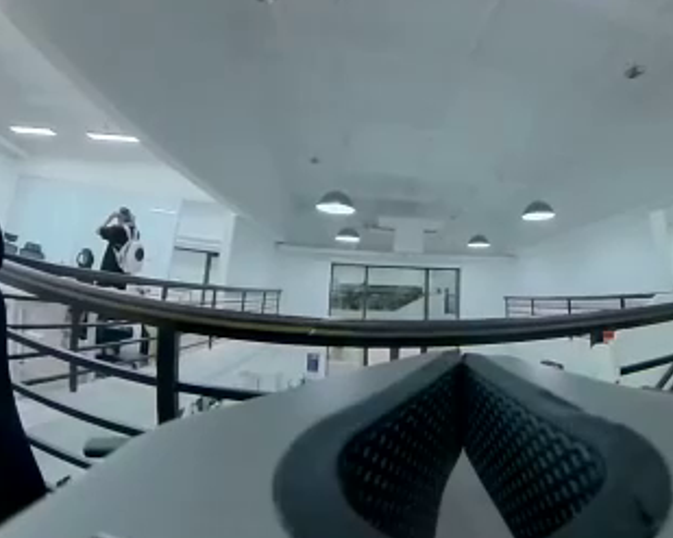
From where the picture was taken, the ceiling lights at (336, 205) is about 4.425m away.
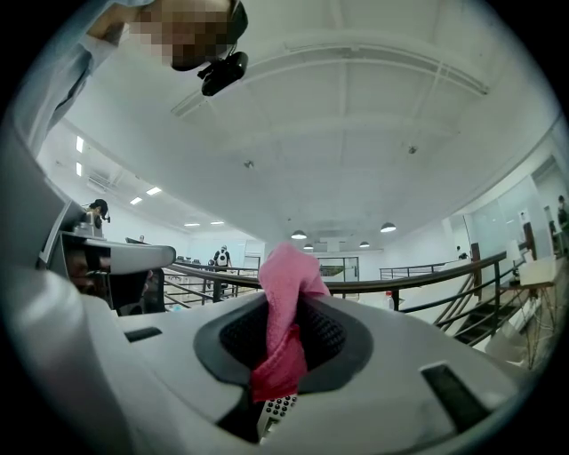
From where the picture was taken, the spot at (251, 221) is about 4.470m away.
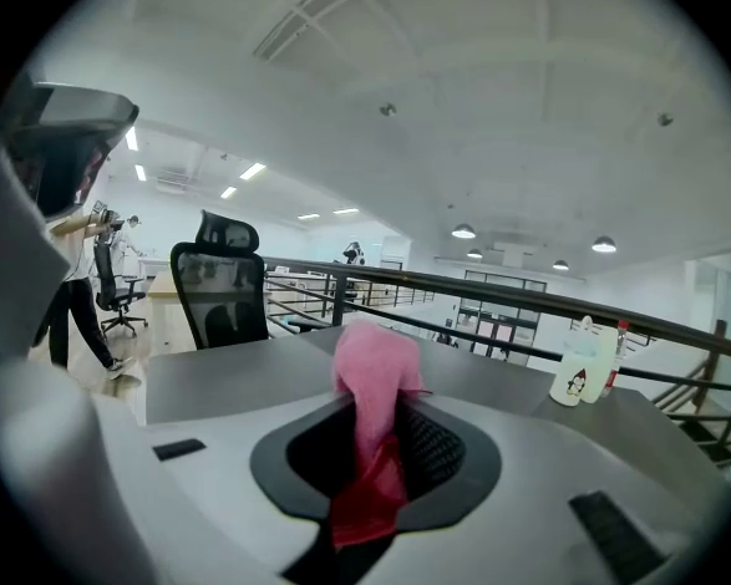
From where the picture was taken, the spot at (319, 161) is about 2.437m away.
